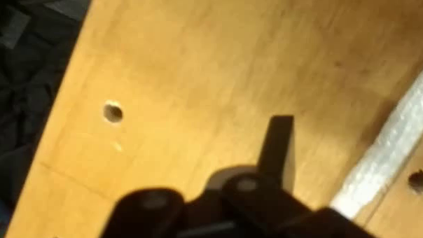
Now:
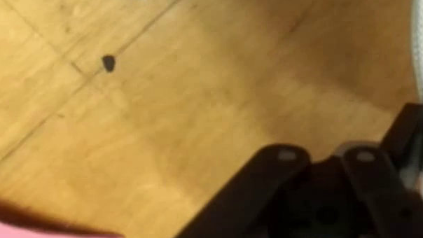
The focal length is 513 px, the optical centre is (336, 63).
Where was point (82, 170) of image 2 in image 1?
out of view
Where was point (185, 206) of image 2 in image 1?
out of view
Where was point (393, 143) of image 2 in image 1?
on the gripper
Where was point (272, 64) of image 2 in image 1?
out of view
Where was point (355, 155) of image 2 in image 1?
on the gripper
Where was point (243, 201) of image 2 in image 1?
on the gripper
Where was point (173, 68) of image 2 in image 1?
out of view
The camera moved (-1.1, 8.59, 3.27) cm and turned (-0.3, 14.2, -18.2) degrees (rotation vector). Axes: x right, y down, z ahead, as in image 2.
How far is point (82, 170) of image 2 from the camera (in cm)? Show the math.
Same point in image 1: out of view, so can't triangulate
Estimated depth ≈ 19.9 cm
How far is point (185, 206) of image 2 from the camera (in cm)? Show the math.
Same point in image 1: out of view, so can't triangulate
Estimated depth ≈ 20.4 cm
